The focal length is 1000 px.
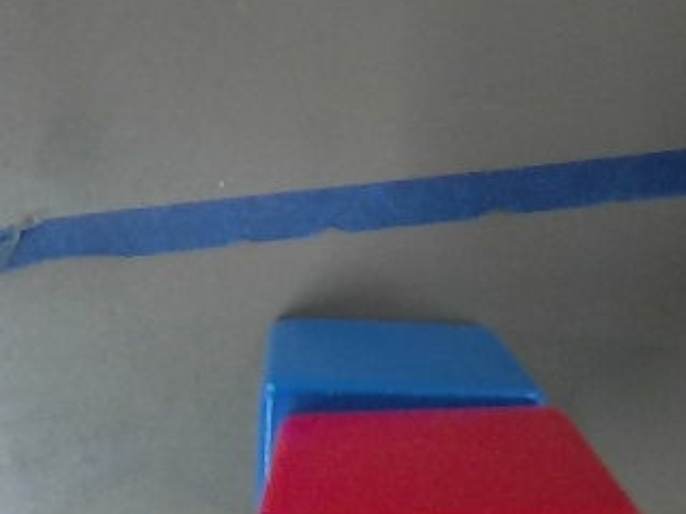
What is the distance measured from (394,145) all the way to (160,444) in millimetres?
82

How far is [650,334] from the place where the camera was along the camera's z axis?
0.718 feet

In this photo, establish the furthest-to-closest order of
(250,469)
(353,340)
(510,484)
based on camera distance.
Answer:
(250,469), (353,340), (510,484)

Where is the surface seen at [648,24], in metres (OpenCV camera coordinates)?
(0.063, -0.048, 0.207)

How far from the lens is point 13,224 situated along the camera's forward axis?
0.685 feet

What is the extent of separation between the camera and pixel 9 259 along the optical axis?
0.210 meters

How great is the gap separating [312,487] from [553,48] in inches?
4.47

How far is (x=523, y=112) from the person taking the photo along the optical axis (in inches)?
8.25

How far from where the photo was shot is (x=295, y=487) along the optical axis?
136 millimetres

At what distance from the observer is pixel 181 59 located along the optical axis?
20.5cm

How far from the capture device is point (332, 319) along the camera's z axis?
0.704 feet

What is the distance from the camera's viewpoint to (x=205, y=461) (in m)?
0.219

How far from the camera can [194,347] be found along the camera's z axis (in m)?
0.215

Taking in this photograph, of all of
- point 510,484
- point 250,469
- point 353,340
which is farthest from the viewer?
point 250,469

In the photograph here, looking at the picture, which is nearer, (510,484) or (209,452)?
(510,484)

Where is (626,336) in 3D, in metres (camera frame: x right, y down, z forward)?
(0.063, 0.018, 0.219)

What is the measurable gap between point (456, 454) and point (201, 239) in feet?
0.281

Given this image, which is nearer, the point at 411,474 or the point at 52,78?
the point at 411,474

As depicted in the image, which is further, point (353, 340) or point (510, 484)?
point (353, 340)

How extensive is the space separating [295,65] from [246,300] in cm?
5.0

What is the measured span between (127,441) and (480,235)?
8.9 cm

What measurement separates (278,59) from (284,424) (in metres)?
0.080

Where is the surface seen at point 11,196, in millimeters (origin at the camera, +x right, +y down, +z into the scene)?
(-68, -12, 208)
